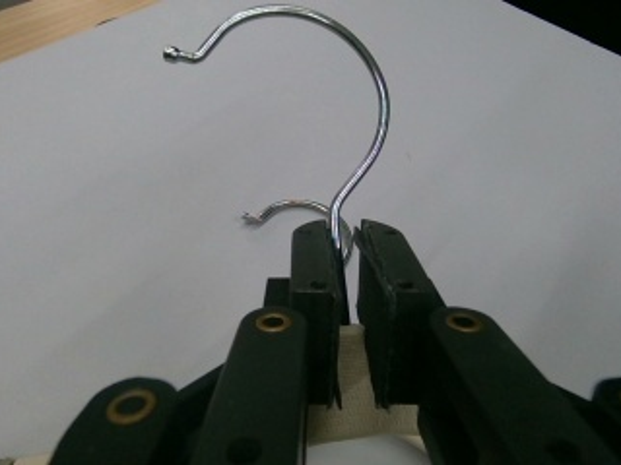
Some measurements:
(1) the depth at the point at (169, 371)? Reply in plain English.
Solution: About 16.3 centimeters.
(2) The point at (361, 107): less than 60 centimeters from camera? Reply YES or NO.
Solution: YES
(3) How far off is the point at (301, 181) from whoever took this picture? Reply in plain English.
Solution: Around 22.3 centimeters.
(4) How far is the point at (63, 216) located from the point at (169, 371)? Reply in plain English.
Solution: About 9.5 centimeters, straight-line.
(5) How much distance separates the camera from the point at (63, 216)? Reply in plain English.
Solution: Estimated at 19.8 centimeters.
